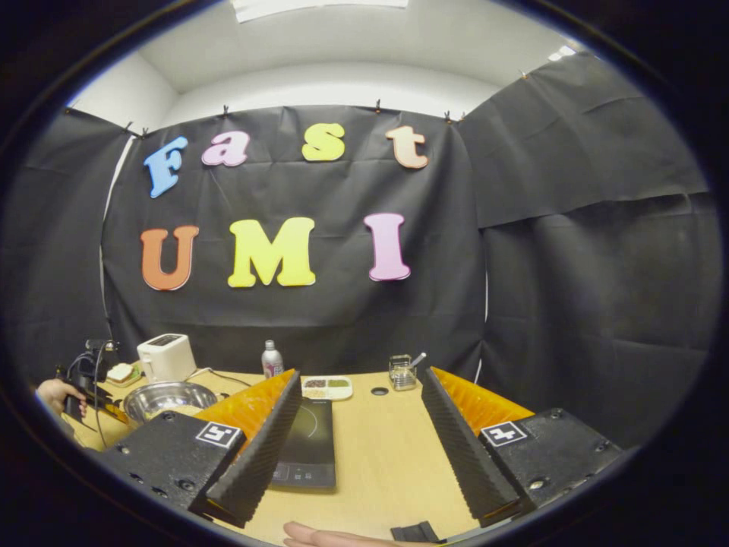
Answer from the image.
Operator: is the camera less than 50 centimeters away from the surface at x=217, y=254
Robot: no
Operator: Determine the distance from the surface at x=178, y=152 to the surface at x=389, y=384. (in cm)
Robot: 156.6 centimeters
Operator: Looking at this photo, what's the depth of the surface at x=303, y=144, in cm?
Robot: 100.9 centimeters
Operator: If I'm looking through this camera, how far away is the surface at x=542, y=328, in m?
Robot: 0.675 meters
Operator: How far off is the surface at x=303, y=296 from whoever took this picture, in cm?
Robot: 95.1 centimeters
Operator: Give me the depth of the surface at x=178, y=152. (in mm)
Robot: 849 millimeters
